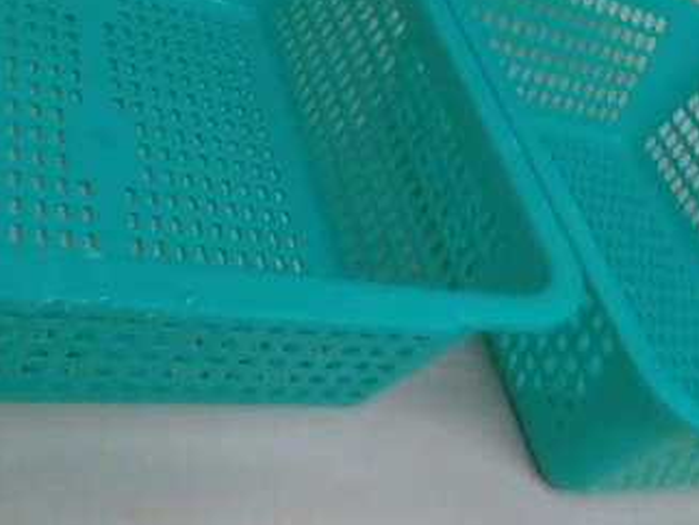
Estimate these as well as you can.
In this image, the depth of the surface at (48, 92) is roughly 0.401 m.
In this image, the depth of the surface at (220, 408) is roughly 0.323 m.
In this image, the depth of the surface at (619, 443) is roughly 0.309 m.
In this image, the depth of the surface at (634, 378) is roughly 0.267 m.
In this image, the depth of the surface at (68, 152) is roughly 0.380 m.
In this image, the depth of the surface at (448, 198) is roughly 0.344 m.
